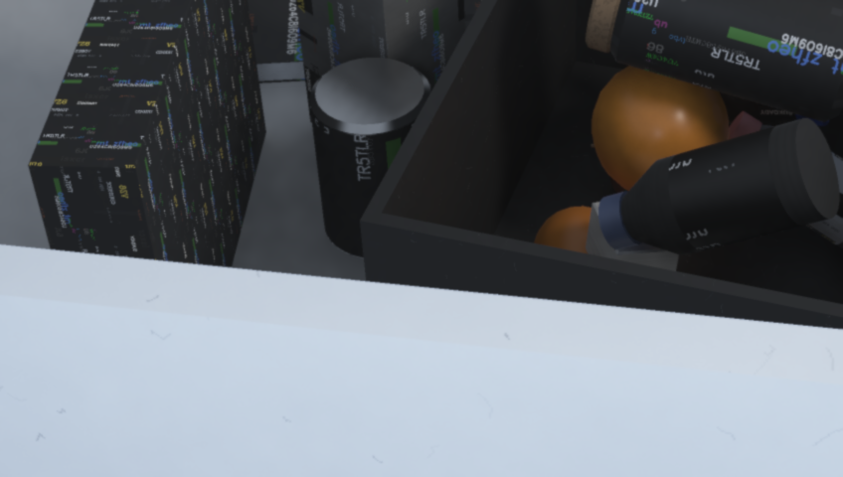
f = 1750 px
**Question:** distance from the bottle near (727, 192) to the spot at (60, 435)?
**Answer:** Somewhere around 460 millimetres.

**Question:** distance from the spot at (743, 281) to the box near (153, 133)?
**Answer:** Somewhere around 381 millimetres.

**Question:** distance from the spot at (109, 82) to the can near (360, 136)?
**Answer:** Somewhere around 168 millimetres.

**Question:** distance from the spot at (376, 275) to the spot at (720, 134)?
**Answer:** Somewhere around 248 millimetres.

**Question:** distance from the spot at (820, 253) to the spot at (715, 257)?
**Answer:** Somewhere around 65 millimetres.

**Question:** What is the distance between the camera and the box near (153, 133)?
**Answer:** Close to 911 millimetres.

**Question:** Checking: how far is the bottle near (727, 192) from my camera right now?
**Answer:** Maybe 898 millimetres.

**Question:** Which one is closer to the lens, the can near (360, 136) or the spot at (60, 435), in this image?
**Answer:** The spot at (60, 435) is closer to the camera.

